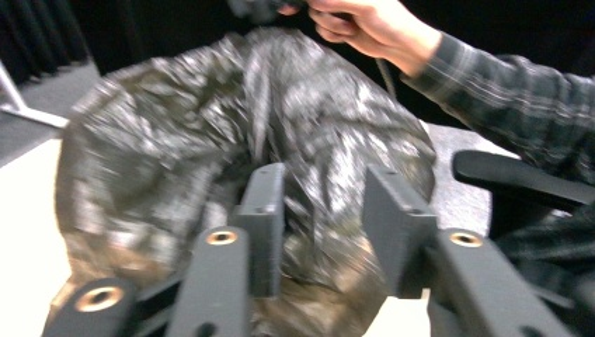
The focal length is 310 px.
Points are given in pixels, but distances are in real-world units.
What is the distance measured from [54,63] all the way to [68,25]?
296mm

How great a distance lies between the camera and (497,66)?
0.362 m

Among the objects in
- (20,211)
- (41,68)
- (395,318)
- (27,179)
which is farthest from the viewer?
(41,68)

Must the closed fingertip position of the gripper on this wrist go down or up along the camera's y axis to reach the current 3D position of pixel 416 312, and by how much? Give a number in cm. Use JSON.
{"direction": "down", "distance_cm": 13.9}

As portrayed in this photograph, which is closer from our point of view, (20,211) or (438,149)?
(20,211)

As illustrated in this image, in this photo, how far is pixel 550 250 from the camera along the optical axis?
432 millimetres

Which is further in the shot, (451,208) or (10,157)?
(10,157)

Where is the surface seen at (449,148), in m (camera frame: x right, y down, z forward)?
(0.826, -0.112, 1.648)

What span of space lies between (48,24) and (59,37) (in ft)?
0.332

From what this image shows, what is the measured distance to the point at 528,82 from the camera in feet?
1.198

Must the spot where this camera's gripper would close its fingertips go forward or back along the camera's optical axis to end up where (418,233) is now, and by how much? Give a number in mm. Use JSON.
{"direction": "back", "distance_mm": 39}

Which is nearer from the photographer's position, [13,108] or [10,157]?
[10,157]

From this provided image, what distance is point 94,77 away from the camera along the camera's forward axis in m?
2.195

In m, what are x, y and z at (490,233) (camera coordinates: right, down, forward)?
(0.361, 0.122, 0.566)

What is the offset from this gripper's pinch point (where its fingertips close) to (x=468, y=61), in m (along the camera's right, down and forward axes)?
(0.190, -0.134, 0.241)

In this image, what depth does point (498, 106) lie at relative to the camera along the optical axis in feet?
1.222

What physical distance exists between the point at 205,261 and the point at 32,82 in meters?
2.818

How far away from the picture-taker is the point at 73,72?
2.264 m

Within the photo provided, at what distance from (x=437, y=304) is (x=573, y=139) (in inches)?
18.04

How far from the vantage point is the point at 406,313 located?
0.307 metres

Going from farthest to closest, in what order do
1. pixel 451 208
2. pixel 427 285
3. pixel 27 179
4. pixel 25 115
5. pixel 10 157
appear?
pixel 25 115 > pixel 10 157 > pixel 451 208 > pixel 27 179 > pixel 427 285

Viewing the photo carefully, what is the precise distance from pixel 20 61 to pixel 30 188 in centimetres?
230.0

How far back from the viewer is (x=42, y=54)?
2.102 metres

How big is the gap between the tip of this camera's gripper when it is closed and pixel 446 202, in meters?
1.393

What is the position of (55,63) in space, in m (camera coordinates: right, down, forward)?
(-1.763, -0.763, 2.199)

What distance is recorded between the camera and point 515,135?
1.288 ft

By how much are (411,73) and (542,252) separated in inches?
13.07
